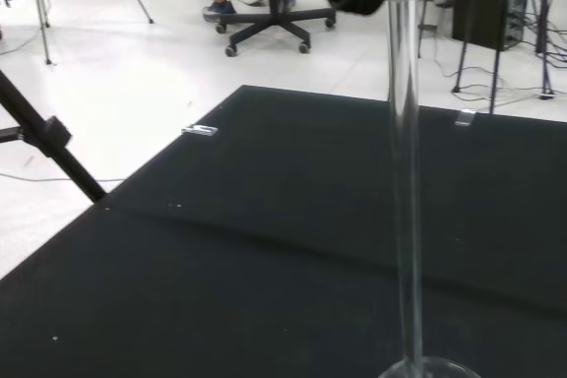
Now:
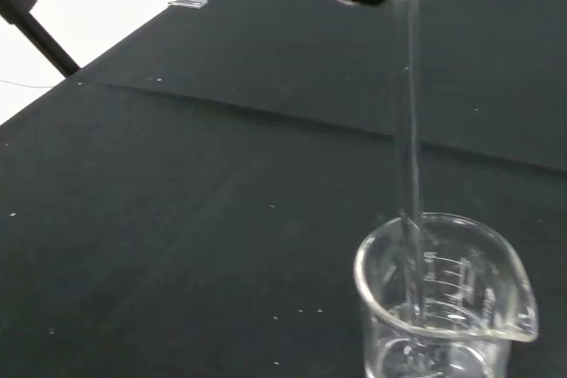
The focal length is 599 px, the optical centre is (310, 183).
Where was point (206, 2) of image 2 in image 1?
[216, 130]
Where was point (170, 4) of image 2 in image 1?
[184, 131]
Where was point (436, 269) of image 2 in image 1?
out of view
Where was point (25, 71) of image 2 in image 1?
[21, 163]
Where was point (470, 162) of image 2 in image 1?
[454, 291]
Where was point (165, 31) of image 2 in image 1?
[181, 158]
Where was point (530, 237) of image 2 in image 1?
[507, 363]
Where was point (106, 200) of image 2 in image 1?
[138, 325]
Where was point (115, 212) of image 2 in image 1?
[147, 336]
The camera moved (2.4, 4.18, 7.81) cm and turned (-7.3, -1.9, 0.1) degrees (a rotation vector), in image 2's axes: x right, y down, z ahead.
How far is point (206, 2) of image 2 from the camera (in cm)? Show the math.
Same point in image 1: (216, 130)
Lens distortion: small
Without the rotation = (216, 130) rotated by (7.3, 1.9, -0.1) degrees = (234, 52)
Parallax in y = 52 − 2 = 50 px
Pixels from centre = 52 − 183 = -131 px
Depth = (focal length × move down − pixels from centre × move ahead) ÷ parallax = (599 × 4.18 − (-131) × 7.81) ÷ 50 = (2503.82 − (-1023.11)) ÷ 50 = 3526.93 ÷ 50 = 70.5 cm
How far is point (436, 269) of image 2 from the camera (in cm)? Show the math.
Same point in image 1: out of view, so can't triangulate
Estimated depth ≈ 28.5 cm
